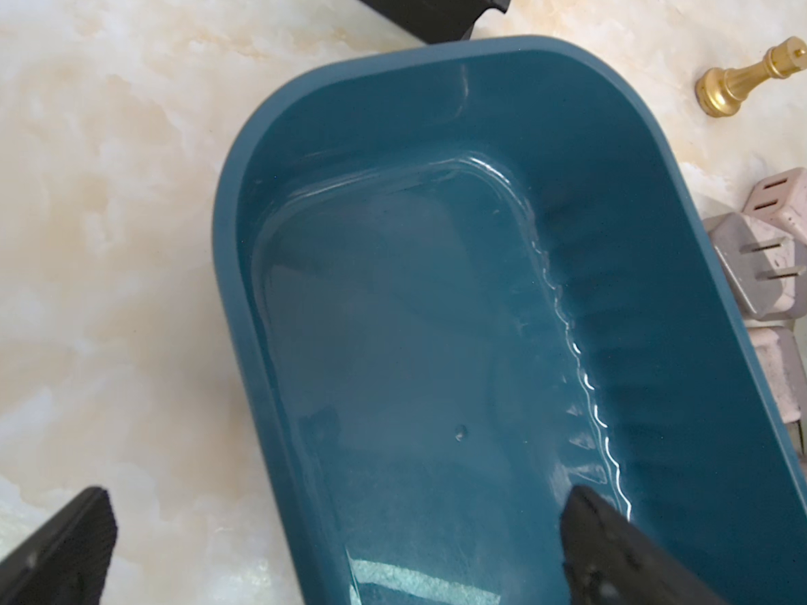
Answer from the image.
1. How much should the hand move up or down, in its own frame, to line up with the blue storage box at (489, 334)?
0.029 m down.
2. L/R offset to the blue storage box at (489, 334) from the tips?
0.063 m to the right.
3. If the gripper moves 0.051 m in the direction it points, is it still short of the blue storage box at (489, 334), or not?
Yes.
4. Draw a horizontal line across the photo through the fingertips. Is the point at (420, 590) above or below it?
Below.
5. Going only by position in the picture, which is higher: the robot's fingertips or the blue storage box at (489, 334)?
The blue storage box at (489, 334).
